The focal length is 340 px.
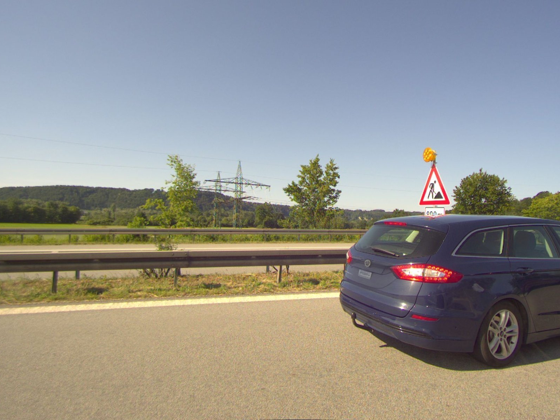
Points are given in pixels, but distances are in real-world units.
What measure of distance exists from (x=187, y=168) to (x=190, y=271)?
15.4m

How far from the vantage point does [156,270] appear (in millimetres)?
7368

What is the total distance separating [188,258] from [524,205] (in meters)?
46.1

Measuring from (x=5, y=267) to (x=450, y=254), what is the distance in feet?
21.1

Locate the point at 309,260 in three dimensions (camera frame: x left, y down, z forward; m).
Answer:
(-0.58, 0.95, 6.76)

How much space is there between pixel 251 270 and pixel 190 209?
16147 mm

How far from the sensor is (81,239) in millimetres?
17963

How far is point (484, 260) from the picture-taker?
3.29m

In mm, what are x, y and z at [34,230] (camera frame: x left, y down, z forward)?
(11924, 956, 17492)

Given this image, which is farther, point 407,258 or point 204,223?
point 204,223

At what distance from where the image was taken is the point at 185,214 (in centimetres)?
2355

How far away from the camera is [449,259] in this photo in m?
3.22

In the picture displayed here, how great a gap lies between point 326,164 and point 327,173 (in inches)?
27.7

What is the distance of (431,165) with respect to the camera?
8.59 meters

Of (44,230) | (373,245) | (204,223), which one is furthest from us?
(204,223)

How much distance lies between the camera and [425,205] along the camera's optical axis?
8.69 meters

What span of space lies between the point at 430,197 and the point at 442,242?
5687 mm

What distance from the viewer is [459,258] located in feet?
10.7

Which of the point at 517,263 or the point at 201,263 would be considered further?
the point at 201,263

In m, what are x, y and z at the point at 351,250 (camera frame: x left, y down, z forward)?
(-0.87, 0.46, 4.13)

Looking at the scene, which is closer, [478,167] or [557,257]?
[557,257]

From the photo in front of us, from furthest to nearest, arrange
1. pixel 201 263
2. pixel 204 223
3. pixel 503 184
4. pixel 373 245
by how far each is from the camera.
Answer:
pixel 503 184, pixel 204 223, pixel 201 263, pixel 373 245

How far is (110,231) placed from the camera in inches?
719
